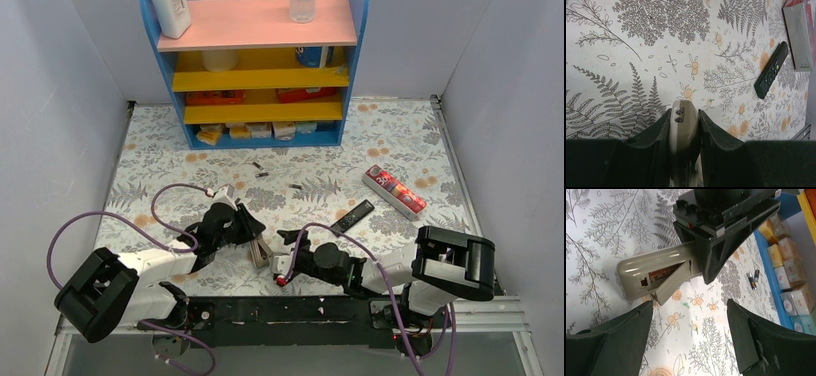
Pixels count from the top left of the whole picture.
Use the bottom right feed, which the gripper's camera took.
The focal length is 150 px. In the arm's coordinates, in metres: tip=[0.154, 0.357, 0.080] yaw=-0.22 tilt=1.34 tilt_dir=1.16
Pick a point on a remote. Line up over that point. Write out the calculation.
Remote: pixel (650, 272)
Spot straight below the gripper: (657, 314)
Offset right in the picture ≈ -0.034 m
Offset up in the picture ≈ 0.031 m
Picture right, in the arm's axes = (cos(yaw), sin(yaw)) = (cos(-0.22), sin(-0.22)) = (0.976, -0.218)
Picture up, in the arm's axes = (-sin(yaw), cos(yaw)) = (0.218, 0.976)
Move = offset right · picture right + offset up · picture up = -0.034 · (0.976, -0.218) + 0.031 · (0.218, 0.976) = (-0.026, 0.038) m
Target = tip + move = (0.154, 0.357) + (-0.026, 0.038) = (0.128, 0.395) m
Length of the move = √((-0.026)² + 0.038²) = 0.046 m
Lined up before the move (within 0.02 m)? 0.046 ≥ 0.02, so no
